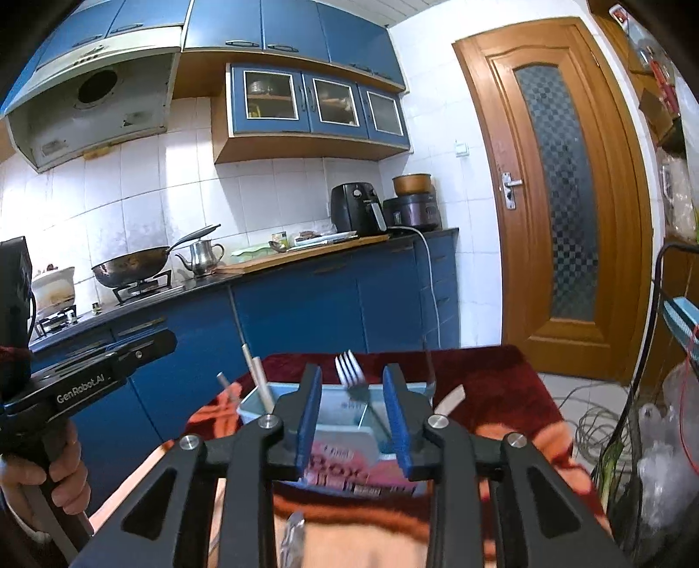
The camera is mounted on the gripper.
**Question:** What's the depth of the spot at pixel (558, 348) in this frame? Give it in centimetres. Round it. Answer in JSON.
**Answer:** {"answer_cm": 105}

**Question:** How long would a straight line from the spot at pixel (337, 206) to the spot at pixel (350, 319) be? Give it in centimetres. Round it. Answer in JSON.
**Answer:** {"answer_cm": 60}

**Question:** distance from the spot at pixel (399, 153) to the spot at pixel (558, 348)? Give it in centimetres. Round it. Answer in JSON.
**Answer:** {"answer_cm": 148}

**Question:** So which is further, the spot at pixel (154, 184) or the spot at pixel (399, 153)? Answer in JSON.
**Answer:** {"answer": "spot at pixel (399, 153)"}

